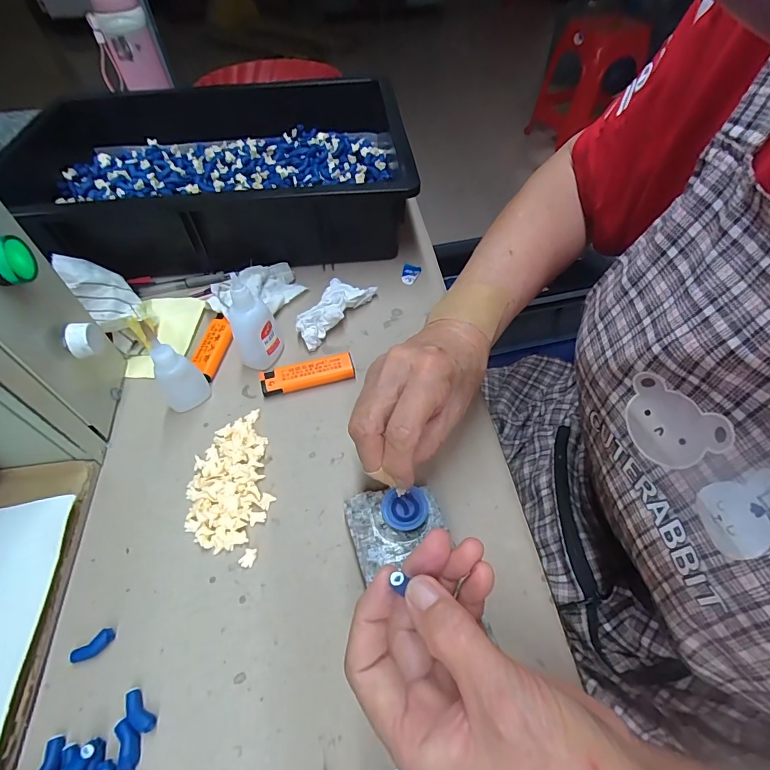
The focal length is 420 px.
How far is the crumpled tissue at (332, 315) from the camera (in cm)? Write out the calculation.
Opposite edges: (307, 349), (375, 287)
Real size ≈ 9.2 cm
Size in pixels = √((375 − 307)² + (349 − 287)²) = 92 px
Depth = focal length × real size / size in pixels = 420 × 9.2 / 92 = 42.0 cm
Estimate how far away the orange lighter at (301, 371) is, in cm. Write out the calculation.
Opposite edges: (261, 385), (353, 364)
Real size ≈ 8.3 cm
Size in pixels = √((353 − 261)² + (385 − 364)²) = 94 px
Depth = focal length × real size / size in pixels = 420 × 8.3 / 94 = 37.1 cm
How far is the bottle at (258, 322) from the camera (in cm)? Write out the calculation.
Opposite edges: (233, 273), (266, 370)
Real size ≈ 8.7 cm
Size in pixels = √((266 − 233)² + (370 − 273)²) = 102 px
Depth = focal length × real size / size in pixels = 420 × 8.7 / 102 = 35.8 cm
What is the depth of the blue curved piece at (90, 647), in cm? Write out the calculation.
Opposite edges: (70, 663), (115, 631)
Real size ≈ 3.3 cm
Size in pixels = √((115 − 70)² + (663 − 631)²) = 55 px
Depth = focal length × real size / size in pixels = 420 × 3.3 / 55 = 25.2 cm
